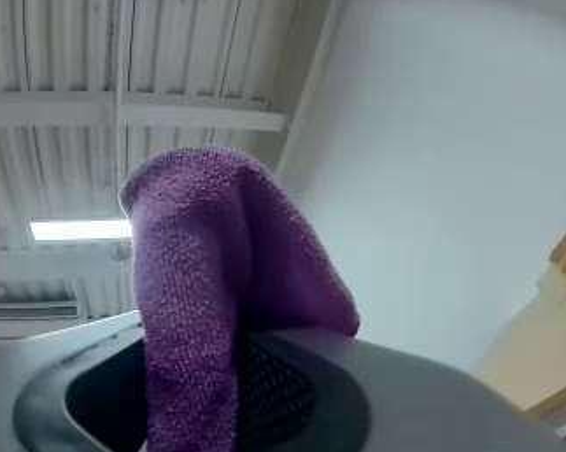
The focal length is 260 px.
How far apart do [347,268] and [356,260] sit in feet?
0.33

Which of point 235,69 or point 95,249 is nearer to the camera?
point 235,69

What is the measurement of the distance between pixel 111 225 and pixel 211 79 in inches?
49.78

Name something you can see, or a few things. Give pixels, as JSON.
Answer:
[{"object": "cloth", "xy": [214, 268]}]

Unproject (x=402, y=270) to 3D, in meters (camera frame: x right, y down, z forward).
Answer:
(0.675, 0.258, 1.546)

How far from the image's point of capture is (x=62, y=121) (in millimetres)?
1105

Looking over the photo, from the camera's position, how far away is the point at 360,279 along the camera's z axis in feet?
5.88

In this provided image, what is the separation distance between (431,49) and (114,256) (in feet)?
7.94

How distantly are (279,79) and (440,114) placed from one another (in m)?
1.21

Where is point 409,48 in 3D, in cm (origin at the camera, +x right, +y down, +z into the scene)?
(71.8, -87.5, 121.2)

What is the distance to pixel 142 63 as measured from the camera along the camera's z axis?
1.33m

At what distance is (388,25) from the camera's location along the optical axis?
4.108 ft

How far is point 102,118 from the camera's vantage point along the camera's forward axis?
4.047ft

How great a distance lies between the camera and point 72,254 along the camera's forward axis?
206.7cm

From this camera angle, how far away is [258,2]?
4.717ft

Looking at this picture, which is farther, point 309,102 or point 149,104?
point 309,102

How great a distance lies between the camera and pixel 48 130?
49.42 inches

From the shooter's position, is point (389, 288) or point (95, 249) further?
point (95, 249)
